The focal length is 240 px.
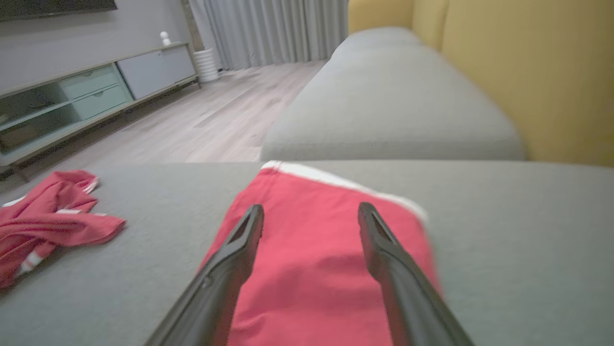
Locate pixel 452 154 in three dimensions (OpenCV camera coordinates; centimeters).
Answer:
(27.1, -7.0, 44.0)

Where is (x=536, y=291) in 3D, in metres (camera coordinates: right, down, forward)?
(0.166, 0.072, 0.163)

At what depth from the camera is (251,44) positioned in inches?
130.49

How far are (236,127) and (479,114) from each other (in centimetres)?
140.4

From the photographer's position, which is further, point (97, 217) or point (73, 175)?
point (73, 175)

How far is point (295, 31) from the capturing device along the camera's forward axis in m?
3.10

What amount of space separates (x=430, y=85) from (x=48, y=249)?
792 millimetres

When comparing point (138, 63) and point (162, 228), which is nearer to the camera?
point (162, 228)

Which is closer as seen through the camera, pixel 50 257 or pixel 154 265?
pixel 154 265

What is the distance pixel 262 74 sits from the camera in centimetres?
293.3

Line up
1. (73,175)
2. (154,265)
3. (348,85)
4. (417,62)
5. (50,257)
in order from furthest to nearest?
1. (417,62)
2. (348,85)
3. (73,175)
4. (50,257)
5. (154,265)

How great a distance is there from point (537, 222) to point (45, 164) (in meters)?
2.50

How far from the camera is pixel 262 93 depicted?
2.17 meters

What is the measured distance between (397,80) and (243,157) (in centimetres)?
81.6

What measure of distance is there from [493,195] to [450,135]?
9.06 inches

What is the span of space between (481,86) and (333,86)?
434 mm

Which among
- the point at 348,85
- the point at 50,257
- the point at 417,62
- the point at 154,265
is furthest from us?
the point at 417,62

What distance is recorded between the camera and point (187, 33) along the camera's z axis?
274.9 centimetres

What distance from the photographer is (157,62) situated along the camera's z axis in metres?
2.15

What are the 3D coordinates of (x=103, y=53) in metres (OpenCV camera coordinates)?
(-1.812, -1.232, 2.013)

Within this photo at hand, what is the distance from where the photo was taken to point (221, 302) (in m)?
0.07

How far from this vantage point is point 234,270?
0.249 ft

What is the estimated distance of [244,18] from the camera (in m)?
3.13
